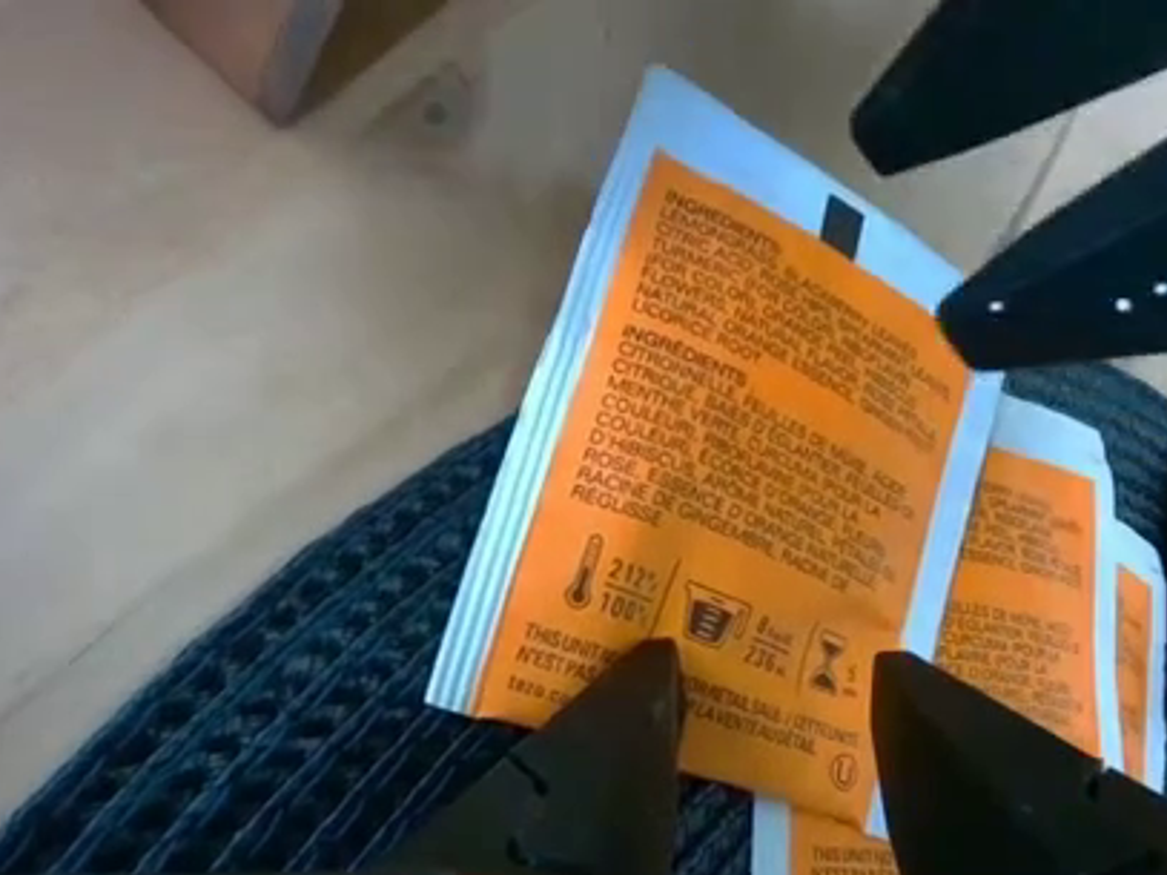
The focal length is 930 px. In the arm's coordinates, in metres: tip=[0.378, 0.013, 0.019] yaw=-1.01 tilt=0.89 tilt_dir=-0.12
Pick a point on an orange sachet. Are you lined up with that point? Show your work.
Orange sachet: at (732, 474)
Spot straight below the gripper: (763, 690)
Offset right in the picture: about -0.008 m
Offset up in the picture: about 0.025 m
Picture right, in the arm's axes = (cos(yaw), sin(yaw)) = (cos(-1.01), sin(-1.01)) = (0.532, -0.847)
Picture up, in the arm's axes = (-sin(yaw), cos(yaw)) = (0.847, 0.532)
Move = offset right * picture right + offset up * picture up = -0.008 * (0.532, -0.847) + 0.025 * (0.847, 0.532) = (0.017, 0.020) m
Target = tip + move = (0.378, 0.013) + (0.017, 0.020) = (0.395, 0.033) m
Distance to move = sqrt(0.017^2 + 0.020^2) = 0.026 m
Lined up (within 0.02 m)? 0.026 >= 0.02, so no
